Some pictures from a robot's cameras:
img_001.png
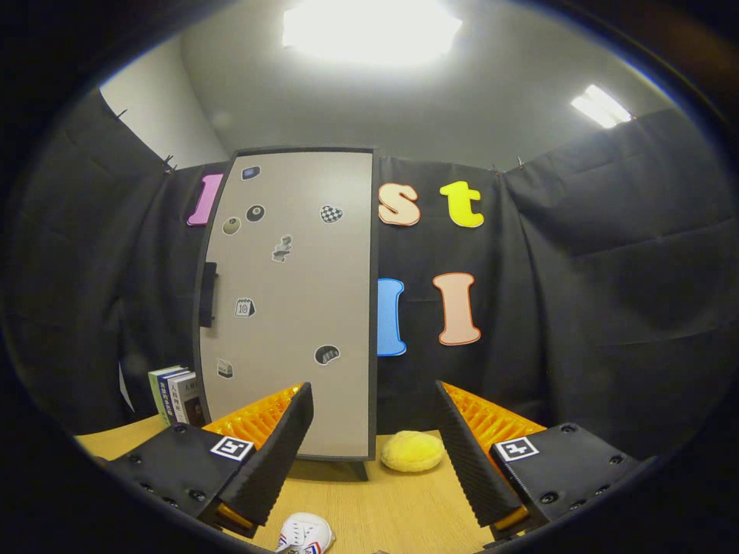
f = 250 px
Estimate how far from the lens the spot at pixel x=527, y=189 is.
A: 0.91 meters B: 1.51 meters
A: 0.91 meters
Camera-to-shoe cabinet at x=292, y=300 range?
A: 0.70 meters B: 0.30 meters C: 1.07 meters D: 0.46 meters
D: 0.46 meters
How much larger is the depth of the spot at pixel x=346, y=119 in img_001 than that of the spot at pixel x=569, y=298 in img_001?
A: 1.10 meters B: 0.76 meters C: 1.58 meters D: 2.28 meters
A: 1.10 meters
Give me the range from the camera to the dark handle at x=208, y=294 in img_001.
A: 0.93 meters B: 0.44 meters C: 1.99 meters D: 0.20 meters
B: 0.44 meters
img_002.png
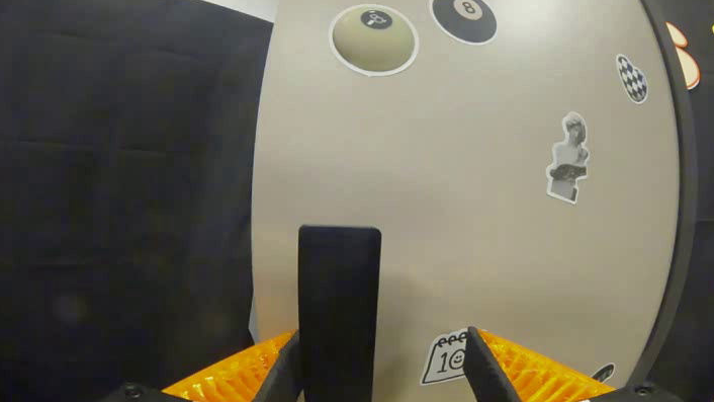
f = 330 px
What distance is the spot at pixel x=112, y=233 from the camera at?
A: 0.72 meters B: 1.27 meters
A: 0.72 meters
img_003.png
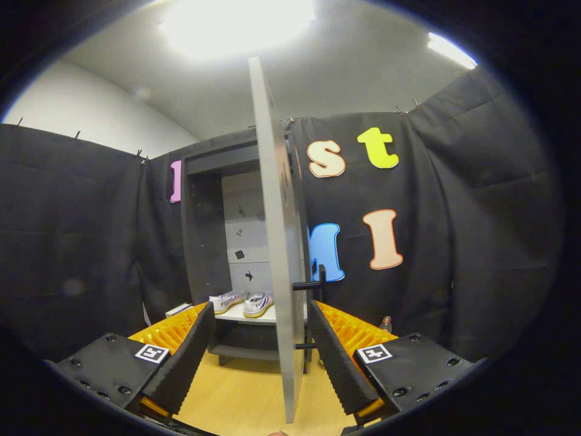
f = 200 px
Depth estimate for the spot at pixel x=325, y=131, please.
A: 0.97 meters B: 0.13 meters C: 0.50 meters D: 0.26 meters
A: 0.97 meters
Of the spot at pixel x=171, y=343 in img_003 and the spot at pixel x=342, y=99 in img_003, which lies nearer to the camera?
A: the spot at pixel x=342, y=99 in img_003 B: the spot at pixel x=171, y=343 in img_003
B: the spot at pixel x=171, y=343 in img_003
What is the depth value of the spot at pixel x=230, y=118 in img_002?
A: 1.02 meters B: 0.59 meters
A: 1.02 meters
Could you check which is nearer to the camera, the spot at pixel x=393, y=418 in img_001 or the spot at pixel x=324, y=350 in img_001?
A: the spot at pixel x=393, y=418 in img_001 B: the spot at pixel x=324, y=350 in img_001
B: the spot at pixel x=324, y=350 in img_001
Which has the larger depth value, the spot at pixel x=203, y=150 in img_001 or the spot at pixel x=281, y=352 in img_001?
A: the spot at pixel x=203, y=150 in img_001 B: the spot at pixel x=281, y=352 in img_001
A: the spot at pixel x=203, y=150 in img_001
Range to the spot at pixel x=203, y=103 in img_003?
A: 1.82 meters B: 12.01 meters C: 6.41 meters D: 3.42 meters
A: 1.82 meters
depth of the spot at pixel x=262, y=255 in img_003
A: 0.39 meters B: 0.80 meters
B: 0.80 meters
